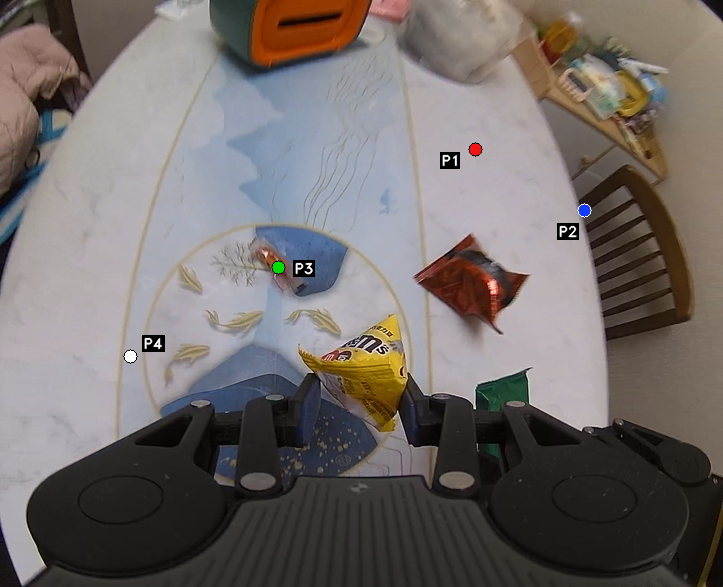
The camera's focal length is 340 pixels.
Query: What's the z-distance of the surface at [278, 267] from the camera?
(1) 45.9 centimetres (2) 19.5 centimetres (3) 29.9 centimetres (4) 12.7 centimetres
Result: (3)
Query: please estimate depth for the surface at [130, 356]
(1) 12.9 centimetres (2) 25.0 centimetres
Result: (2)
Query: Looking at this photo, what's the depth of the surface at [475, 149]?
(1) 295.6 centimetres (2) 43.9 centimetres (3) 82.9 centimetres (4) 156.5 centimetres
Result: (2)
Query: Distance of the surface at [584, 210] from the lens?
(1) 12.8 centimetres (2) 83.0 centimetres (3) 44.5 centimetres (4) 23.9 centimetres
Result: (2)
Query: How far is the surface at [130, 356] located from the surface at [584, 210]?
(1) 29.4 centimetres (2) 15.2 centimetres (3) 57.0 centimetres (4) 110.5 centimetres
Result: (4)
